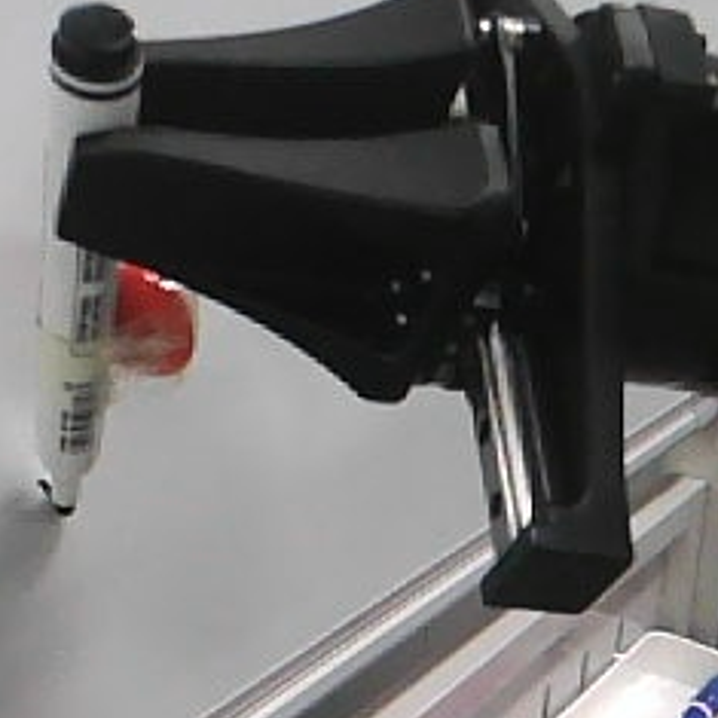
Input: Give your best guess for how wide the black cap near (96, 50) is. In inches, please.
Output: 0.5
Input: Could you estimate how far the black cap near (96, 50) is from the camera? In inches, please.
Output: 9.3
